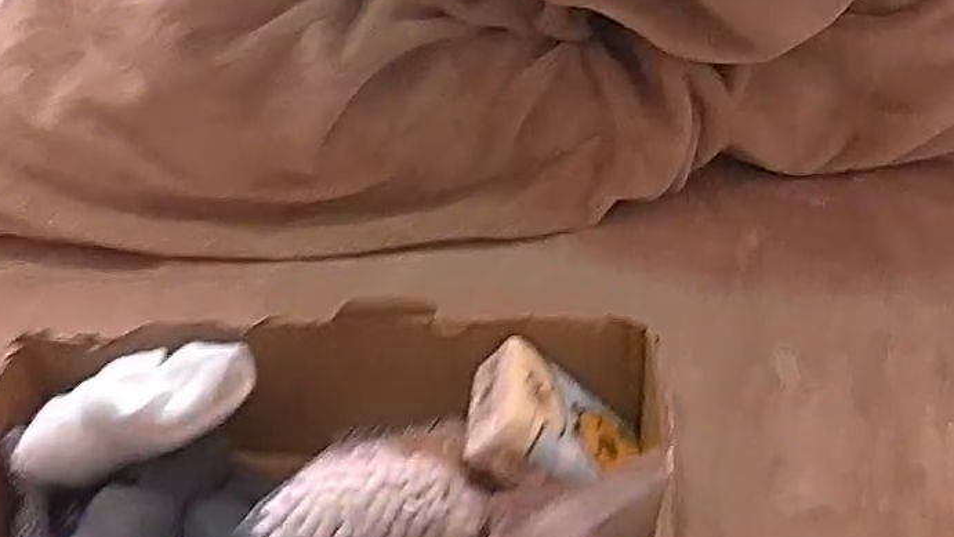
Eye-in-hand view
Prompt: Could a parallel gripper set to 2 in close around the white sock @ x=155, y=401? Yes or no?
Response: yes

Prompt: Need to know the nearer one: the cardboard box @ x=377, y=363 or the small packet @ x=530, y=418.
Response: the small packet

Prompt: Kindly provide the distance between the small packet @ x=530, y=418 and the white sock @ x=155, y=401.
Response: 4.8 in

